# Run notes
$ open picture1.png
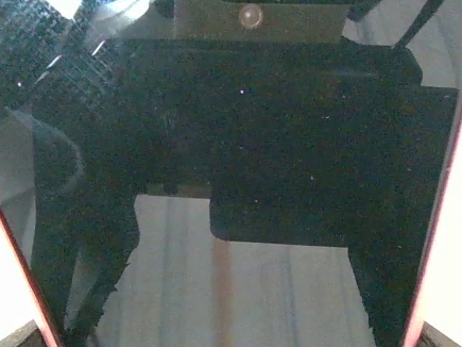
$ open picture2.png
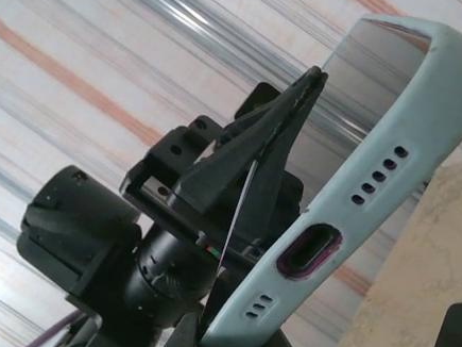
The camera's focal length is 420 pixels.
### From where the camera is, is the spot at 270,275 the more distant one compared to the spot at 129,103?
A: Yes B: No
B

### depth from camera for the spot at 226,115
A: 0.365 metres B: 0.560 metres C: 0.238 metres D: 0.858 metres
D

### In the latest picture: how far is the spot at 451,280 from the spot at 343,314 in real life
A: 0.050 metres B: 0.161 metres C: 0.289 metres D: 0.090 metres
C

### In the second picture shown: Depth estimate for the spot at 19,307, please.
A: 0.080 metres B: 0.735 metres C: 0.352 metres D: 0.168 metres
B

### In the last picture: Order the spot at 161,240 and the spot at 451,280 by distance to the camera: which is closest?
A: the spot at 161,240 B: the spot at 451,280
A

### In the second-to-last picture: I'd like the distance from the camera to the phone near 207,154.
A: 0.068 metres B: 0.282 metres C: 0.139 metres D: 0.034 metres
A

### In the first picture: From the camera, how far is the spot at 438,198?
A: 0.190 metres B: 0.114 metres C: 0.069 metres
C

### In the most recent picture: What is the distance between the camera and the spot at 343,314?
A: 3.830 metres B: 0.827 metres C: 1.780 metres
B

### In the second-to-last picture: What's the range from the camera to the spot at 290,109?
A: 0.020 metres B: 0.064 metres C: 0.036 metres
B

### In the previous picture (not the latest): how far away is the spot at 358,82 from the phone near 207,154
0.025 metres.

